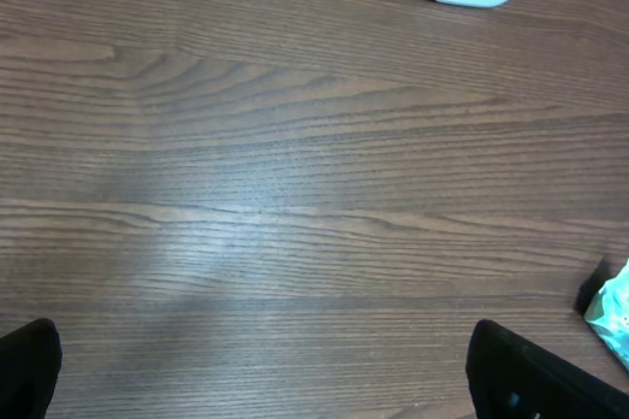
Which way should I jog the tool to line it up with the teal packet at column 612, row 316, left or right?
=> right
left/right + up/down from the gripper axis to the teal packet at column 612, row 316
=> 0.331 metres right and 0.181 metres down
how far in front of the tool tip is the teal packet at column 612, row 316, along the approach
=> roughly 0.208 metres
